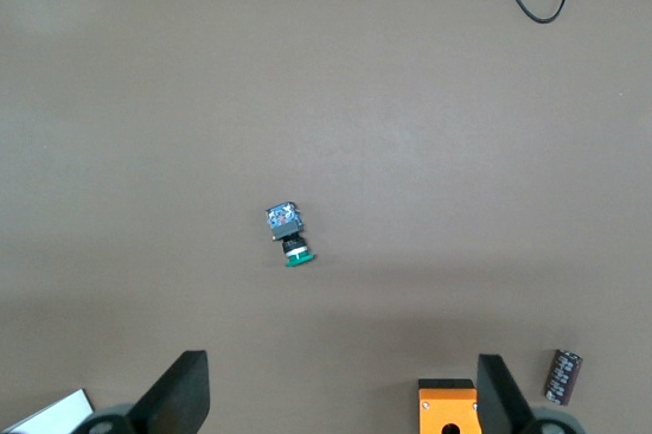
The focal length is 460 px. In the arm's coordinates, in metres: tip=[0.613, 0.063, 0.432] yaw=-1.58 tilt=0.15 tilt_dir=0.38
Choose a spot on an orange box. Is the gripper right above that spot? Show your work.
Orange box: pixel (449, 427)
Going straight down, the gripper lands at: (385, 250)
Gap right in the image ≈ 0.076 m
Gap up in the image ≈ -0.207 m
Image right, in the arm's axes = (cos(yaw), sin(yaw)) = (cos(-1.58), sin(-1.58)) = (-0.009, -1.000)
Image up, in the arm's axes = (-sin(yaw), cos(yaw)) = (1.000, -0.009)
Move = gap right × image right + gap up × image up = 0.076 × (-0.009, -1.000) + (-0.207) × (1.000, -0.009) = (-0.208, -0.074) m
New position = tip + move = (0.613, 0.063) + (-0.208, -0.074) = (0.405, -0.011) m
Distance to move = √((-0.208)² + (-0.074)²) = 0.221 m
Lined up (within 0.02 m)? 0.221 ≥ 0.02, so no
